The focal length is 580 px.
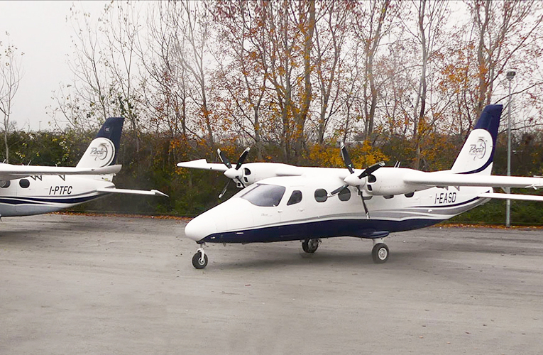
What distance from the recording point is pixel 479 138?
54.7 ft

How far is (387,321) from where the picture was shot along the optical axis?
845 cm

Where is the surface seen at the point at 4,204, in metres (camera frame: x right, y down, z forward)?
(-9.15, 0.94, 19.75)

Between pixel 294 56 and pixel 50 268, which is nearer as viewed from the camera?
pixel 50 268

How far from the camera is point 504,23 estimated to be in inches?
979

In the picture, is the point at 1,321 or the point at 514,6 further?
the point at 514,6

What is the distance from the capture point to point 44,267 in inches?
519

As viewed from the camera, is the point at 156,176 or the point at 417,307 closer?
the point at 417,307

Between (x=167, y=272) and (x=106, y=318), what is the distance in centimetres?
401

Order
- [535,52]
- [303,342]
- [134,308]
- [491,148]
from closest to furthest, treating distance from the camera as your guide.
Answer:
[303,342] → [134,308] → [491,148] → [535,52]

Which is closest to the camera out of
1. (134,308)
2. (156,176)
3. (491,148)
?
(134,308)

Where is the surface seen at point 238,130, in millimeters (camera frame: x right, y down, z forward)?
(-1541, -2180, 26609)

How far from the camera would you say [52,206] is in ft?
68.6

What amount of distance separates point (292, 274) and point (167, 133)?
60.0 ft

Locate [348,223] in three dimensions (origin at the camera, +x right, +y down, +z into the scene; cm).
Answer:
(190, 112, 1415)

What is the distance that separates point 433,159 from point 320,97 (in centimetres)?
562

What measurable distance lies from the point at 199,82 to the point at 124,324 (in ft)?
68.3

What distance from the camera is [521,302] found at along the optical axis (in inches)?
391

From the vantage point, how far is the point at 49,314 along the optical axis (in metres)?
8.73

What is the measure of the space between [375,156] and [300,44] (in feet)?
19.2

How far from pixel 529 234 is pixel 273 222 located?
1127 cm

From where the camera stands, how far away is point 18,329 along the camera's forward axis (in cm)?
786

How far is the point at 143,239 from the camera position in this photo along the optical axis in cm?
1825
